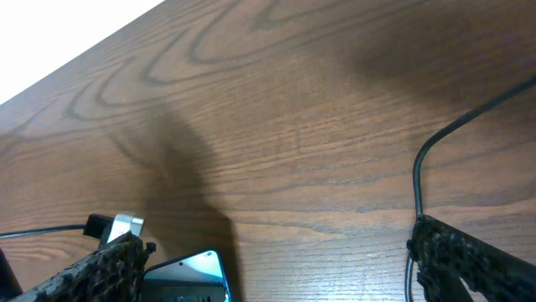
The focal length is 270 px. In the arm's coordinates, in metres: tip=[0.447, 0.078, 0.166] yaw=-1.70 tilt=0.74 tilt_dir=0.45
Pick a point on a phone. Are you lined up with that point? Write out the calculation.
Phone: pixel (187, 279)
Where the gripper would land if lowered vertically: (352, 217)
Gap right in the image ≈ -0.157 m
Gap up in the image ≈ -0.065 m
Image right, in the arm's axes = (cos(yaw), sin(yaw)) = (cos(-1.70), sin(-1.70)) = (-0.129, -0.992)
Image up, in the arm's axes = (-sin(yaw), cos(yaw)) = (0.992, -0.129)
Move = gap right × image right + gap up × image up = -0.157 × (-0.129, -0.992) + (-0.065) × (0.992, -0.129) = (-0.044, 0.164) m
Goal = tip + move = (0.447, 0.078) + (-0.044, 0.164) = (0.403, 0.242) m
Length of the move = √((-0.044)² + 0.164²) = 0.170 m
Lined up (within 0.02 m)? 0.170 ≥ 0.02, so no
